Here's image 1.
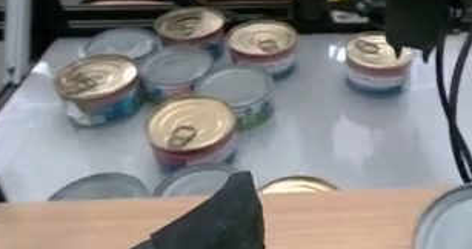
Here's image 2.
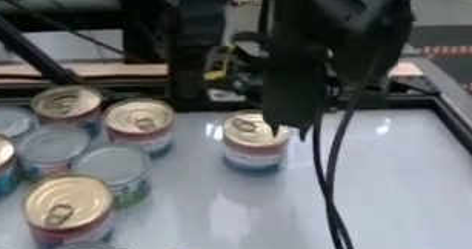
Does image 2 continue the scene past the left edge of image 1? no
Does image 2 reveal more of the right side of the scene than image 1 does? yes
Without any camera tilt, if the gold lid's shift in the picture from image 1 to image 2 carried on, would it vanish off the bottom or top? bottom
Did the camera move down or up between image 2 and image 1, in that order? down
